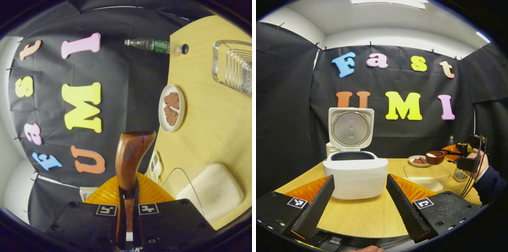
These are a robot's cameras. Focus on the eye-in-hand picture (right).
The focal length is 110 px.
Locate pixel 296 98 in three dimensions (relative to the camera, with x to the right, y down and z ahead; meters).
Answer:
(-0.734, -0.286, 0.747)

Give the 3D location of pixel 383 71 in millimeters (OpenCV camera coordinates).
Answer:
(39, -629, 1011)

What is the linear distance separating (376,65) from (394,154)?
1.019 m

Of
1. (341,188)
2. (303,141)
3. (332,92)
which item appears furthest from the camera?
(332,92)

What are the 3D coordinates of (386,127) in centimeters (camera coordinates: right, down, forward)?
(4.4, 2.0, 101.4)

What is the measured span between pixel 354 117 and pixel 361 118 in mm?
39

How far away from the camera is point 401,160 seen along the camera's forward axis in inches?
33.59

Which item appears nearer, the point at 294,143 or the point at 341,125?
the point at 341,125

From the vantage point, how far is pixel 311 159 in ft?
2.928

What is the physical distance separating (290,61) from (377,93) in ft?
3.056

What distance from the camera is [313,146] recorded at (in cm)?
92.0

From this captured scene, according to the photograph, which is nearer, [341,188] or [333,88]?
[341,188]

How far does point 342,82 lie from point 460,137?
4.672ft

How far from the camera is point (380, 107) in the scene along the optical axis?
3.326 ft

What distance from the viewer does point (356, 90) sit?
99.2cm

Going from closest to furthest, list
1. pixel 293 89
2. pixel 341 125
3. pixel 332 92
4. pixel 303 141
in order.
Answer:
pixel 341 125 → pixel 293 89 → pixel 303 141 → pixel 332 92

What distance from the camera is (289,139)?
67.5cm

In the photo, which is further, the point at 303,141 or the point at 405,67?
the point at 405,67

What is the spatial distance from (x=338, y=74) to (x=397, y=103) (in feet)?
2.224

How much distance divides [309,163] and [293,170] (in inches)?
8.35

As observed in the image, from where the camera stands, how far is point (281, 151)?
59.6 centimetres

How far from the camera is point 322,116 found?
0.931m

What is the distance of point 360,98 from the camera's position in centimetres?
99.3
